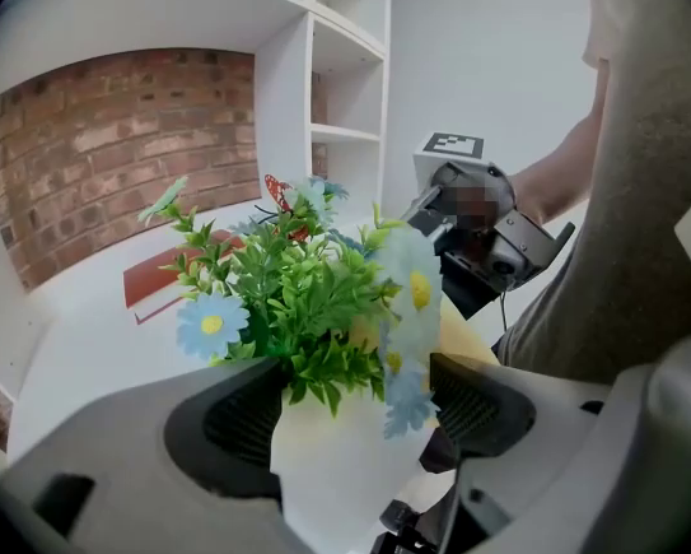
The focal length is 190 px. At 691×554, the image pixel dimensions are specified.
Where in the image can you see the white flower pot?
[332,466]

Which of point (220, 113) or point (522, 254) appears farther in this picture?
point (220, 113)

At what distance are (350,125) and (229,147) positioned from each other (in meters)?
0.379

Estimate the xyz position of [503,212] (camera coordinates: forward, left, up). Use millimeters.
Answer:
(109, -114, 46)

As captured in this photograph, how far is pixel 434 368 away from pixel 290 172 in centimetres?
45.3

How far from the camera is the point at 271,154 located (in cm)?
41.7

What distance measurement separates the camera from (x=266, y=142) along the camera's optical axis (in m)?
0.409

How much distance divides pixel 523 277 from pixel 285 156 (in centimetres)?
47.6

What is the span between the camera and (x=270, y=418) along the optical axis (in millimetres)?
72

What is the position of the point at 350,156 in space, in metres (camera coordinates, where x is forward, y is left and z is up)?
(0.571, -0.013, 0.404)

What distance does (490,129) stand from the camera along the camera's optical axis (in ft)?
1.533

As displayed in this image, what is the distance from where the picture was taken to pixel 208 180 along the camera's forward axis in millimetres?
453

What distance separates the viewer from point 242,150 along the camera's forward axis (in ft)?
1.589

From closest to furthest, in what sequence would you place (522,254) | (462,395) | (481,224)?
(462,395) < (522,254) < (481,224)

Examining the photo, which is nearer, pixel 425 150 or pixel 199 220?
pixel 425 150

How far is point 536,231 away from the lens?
0.100m

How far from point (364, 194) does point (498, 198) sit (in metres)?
0.550

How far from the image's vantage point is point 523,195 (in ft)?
0.391
